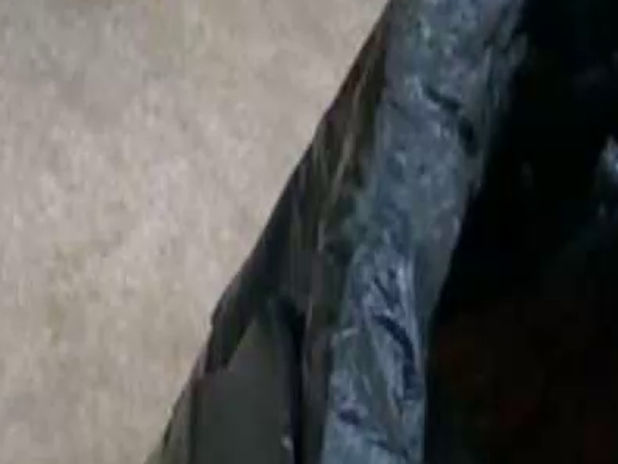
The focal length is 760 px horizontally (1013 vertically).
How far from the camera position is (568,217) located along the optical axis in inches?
7.93

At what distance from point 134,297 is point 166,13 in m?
0.30

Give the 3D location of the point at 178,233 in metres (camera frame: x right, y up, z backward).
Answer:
(-0.109, -0.001, -0.633)

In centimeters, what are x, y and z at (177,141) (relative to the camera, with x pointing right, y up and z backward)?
(-12.0, 6.0, -69.2)

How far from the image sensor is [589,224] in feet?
0.67

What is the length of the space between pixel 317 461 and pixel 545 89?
10.0cm

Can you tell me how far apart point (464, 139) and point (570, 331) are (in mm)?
114

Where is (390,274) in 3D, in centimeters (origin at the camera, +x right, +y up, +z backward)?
(1.1, -0.5, -10.6)

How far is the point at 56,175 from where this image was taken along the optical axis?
601mm

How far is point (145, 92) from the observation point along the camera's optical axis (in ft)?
2.32

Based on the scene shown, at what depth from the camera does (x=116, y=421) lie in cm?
50.6

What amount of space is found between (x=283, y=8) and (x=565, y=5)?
30.20 inches

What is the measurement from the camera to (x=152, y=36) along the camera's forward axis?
2.483ft

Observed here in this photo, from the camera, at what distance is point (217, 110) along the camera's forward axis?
74.5 centimetres

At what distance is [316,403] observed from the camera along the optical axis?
9.9 centimetres

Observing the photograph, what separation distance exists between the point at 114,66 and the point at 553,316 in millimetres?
565

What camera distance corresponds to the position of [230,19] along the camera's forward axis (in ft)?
2.75
